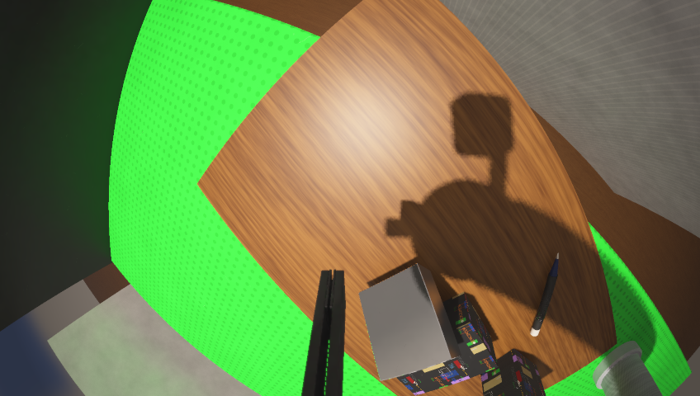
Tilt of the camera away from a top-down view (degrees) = 21
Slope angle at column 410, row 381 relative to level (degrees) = 0
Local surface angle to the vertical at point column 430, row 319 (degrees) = 41
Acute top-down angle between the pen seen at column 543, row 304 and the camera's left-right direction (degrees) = 85
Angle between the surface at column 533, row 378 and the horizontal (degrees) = 90
